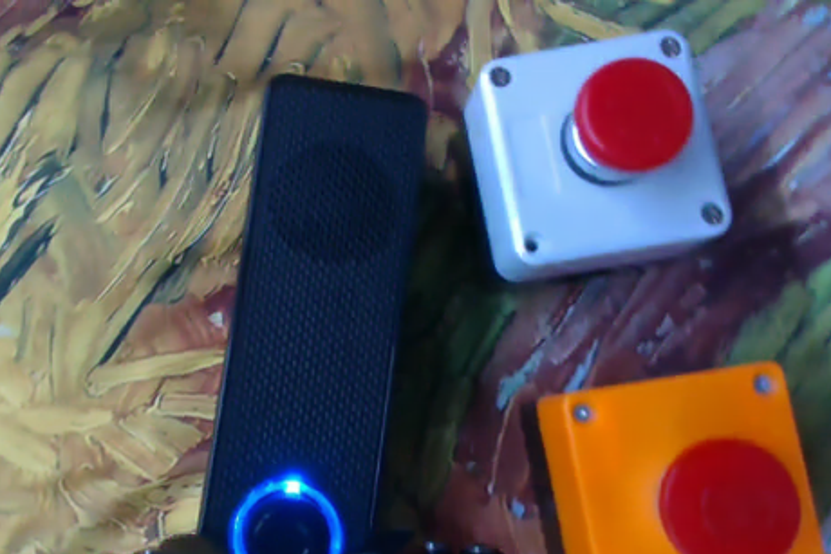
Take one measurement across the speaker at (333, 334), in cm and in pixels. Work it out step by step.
Physical size ~ 5.6 cm
Opposite edges: (233, 319), (395, 344)
Apparent size = sqrt((395 - 233)**2 + (344 - 319)**2) = 164 px
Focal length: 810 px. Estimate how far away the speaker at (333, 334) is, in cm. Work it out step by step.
Depth = focal length * physical size / apparent size = 810 * 5.6 / 164 = 27.7 cm
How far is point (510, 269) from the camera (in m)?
0.281
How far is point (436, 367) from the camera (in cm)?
32.7
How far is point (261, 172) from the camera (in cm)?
28.4
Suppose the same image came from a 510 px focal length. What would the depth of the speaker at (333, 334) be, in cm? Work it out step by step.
Depth = focal length * physical size / apparent size = 510 * 5.6 / 164 = 17.4 cm
